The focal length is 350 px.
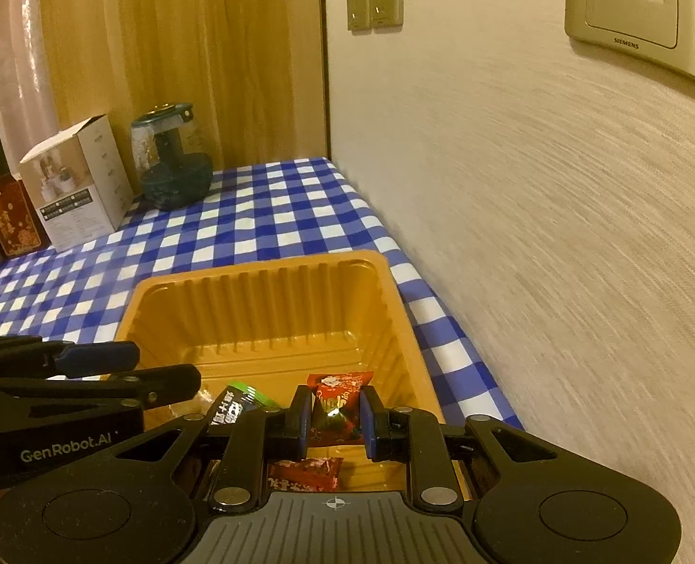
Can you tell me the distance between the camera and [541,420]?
207mm

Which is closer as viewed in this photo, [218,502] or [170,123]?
[218,502]

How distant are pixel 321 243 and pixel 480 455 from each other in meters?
0.364

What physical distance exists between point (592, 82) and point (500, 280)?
15.6 cm

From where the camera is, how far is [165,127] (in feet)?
1.422

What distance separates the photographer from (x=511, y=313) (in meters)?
0.235

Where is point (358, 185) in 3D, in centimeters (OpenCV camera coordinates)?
(1.8, -14.9, 53.3)

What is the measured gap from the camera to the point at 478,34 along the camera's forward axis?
0.625 feet

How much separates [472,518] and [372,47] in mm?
453

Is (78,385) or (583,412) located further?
(583,412)

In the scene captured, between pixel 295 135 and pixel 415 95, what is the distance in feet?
1.210

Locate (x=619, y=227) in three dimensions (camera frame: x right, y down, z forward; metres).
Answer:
(0.133, -0.030, 0.133)

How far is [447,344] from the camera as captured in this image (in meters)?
0.292

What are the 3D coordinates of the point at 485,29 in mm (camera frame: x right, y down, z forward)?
(95, -175, 182)

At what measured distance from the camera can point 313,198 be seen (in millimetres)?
514

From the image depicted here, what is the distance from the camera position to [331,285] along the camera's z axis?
0.287 metres

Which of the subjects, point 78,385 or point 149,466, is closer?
point 149,466

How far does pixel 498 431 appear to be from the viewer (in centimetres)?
7.8

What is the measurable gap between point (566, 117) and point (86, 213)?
0.602m

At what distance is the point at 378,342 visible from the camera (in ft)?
0.818

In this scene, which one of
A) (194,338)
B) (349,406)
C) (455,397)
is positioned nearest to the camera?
(349,406)

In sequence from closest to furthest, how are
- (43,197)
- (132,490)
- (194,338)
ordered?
(132,490), (194,338), (43,197)

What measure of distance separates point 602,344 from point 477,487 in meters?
0.139
